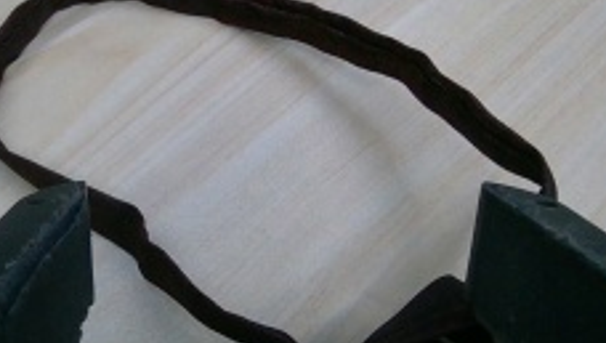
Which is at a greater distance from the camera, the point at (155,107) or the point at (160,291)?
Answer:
The point at (155,107)
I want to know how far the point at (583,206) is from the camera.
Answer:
169 millimetres
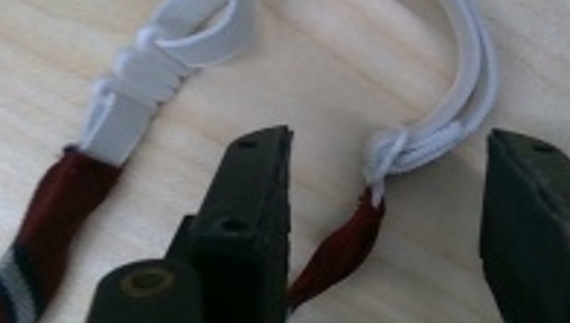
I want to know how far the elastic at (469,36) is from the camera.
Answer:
117 millimetres
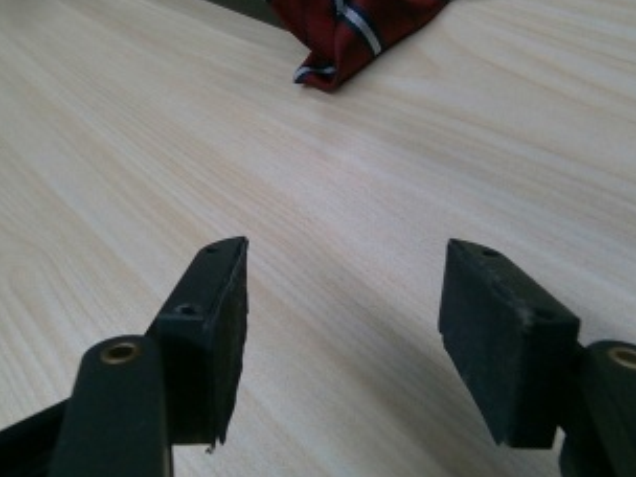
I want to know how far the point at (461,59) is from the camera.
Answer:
176 millimetres
